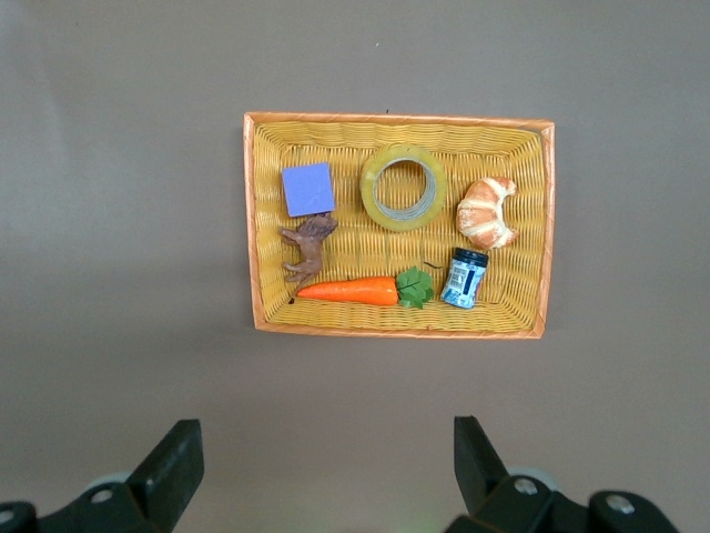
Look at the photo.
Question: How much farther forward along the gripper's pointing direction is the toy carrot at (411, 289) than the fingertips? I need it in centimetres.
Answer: 43.5 centimetres or so.

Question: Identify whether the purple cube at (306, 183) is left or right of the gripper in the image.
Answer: Left, no doubt.

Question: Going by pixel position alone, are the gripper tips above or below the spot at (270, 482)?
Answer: The gripper tips appear above the spot at (270, 482) in the photo.

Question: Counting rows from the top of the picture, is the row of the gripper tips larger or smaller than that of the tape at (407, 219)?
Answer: The row number is larger for the gripper tips.

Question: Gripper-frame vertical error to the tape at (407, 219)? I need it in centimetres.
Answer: The up/down move of the end effector in its own frame that lines it up with the tape at (407, 219) is 7.7 centimetres up.

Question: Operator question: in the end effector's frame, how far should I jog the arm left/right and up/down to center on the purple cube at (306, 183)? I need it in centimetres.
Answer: Move the gripper 5.0 centimetres left and 12.1 centimetres up.

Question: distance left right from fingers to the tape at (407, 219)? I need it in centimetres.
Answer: About 8.3 centimetres right, I think.

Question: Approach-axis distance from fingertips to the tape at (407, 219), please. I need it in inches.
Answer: Estimated 17.0 inches.

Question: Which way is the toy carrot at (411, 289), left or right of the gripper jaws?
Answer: Easy: right.

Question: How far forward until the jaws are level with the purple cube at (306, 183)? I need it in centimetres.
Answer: I'd say 39.5 centimetres.

